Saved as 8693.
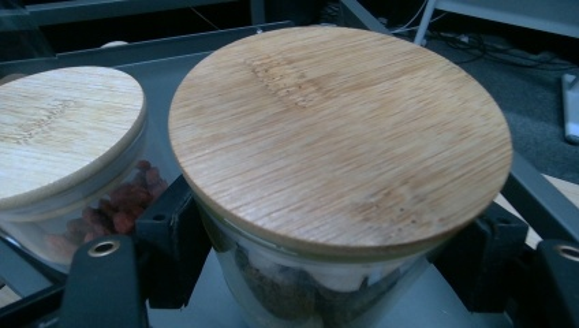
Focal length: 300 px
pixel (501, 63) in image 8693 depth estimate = 1.57 meters
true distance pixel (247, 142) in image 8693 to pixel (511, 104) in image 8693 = 1.68 meters
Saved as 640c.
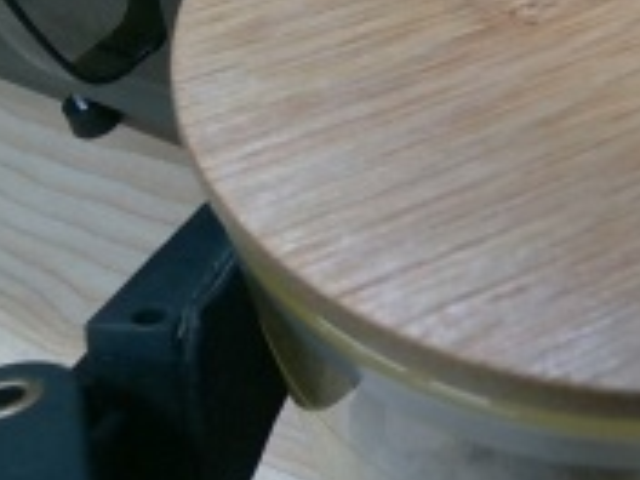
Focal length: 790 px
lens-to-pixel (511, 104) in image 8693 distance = 1.36 meters
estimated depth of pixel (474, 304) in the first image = 0.07 meters
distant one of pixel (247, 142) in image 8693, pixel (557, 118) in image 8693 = Pixel (557, 118) in image 8693
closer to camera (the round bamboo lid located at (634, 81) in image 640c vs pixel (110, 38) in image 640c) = The round bamboo lid located at (634, 81) in image 640c
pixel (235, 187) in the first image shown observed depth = 0.05 meters
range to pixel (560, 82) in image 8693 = 1.46 meters
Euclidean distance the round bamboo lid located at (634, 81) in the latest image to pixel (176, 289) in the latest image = 0.04 meters
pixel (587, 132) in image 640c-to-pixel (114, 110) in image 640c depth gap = 0.23 meters
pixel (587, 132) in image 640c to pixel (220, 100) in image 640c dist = 0.03 meters
